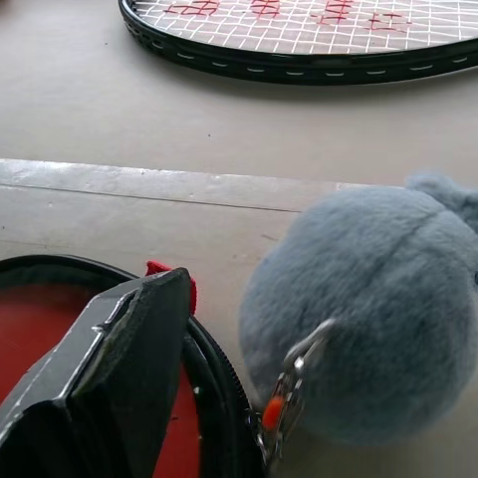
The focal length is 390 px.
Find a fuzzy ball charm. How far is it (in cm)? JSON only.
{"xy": [372, 309], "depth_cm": 8.8}
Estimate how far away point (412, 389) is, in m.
0.092
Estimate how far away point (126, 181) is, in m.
0.198
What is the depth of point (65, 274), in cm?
15.3
